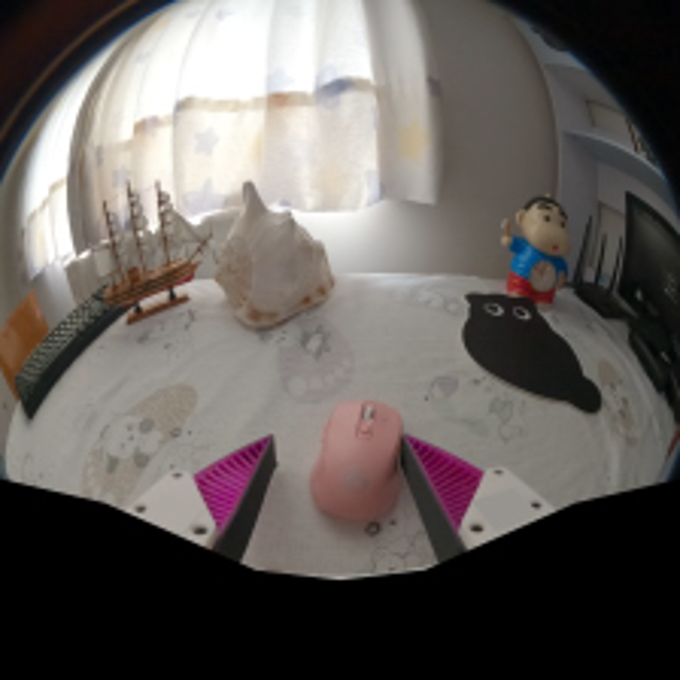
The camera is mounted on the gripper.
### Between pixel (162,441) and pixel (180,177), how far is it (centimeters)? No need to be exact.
60 centimeters

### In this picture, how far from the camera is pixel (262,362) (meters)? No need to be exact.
0.30 meters

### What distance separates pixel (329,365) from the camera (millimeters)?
296 millimeters

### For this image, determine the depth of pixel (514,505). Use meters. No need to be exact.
0.07 meters

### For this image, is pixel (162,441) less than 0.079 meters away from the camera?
No

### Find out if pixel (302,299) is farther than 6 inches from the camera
Yes

